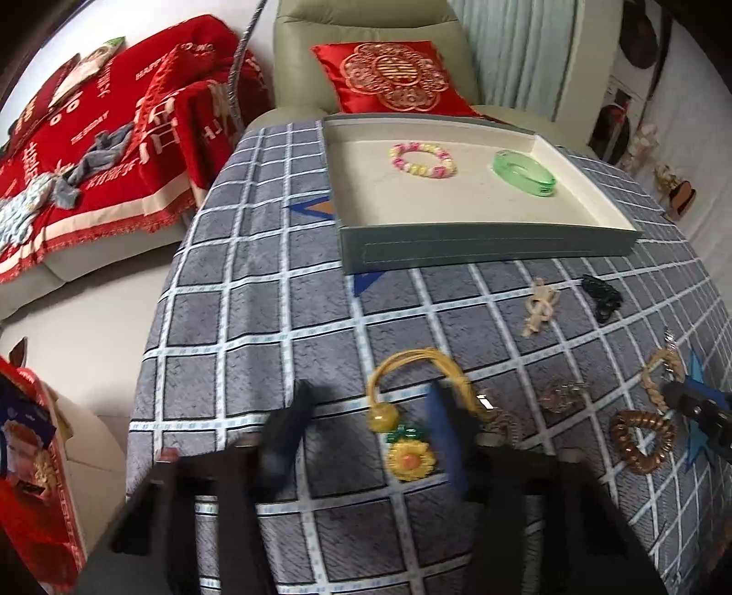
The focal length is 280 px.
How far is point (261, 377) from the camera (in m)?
0.131
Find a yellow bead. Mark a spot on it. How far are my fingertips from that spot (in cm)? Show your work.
Where the fingertips would meet: at (368, 386), depth: about 13.1 cm
Yellow bead: at (384, 414), depth: about 11.2 cm
Ahead = object depth - fingertip depth = 11.2 - 13.1 = -1.9 cm
Right of the fingertips: about 0.7 cm
Down from the fingertips: about 0.8 cm
Total distance = sqrt(ahead^2 + right^2 + down^2) = sqrt((-1.9)^2 + 0.7^2 + 0.8^2) = 2.2 cm
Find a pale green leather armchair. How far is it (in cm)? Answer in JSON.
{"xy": [306, 95], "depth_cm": 70.3}
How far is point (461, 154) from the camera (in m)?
0.268
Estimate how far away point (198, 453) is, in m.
0.106
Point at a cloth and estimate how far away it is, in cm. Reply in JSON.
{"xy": [257, 306], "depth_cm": 15.4}
